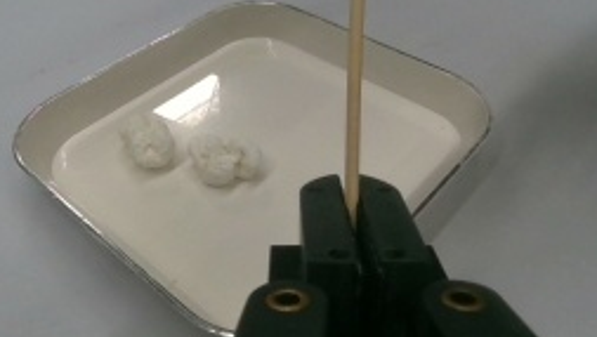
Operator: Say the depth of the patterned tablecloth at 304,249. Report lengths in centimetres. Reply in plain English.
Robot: I'd need a view that shows the patterned tablecloth, and this one doesn't.
Operator: Do you have the tray floor in sight? Yes or no?
Robot: yes
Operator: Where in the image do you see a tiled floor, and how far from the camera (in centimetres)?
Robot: I can't answer that: there isn't a tiled floor in the photo.
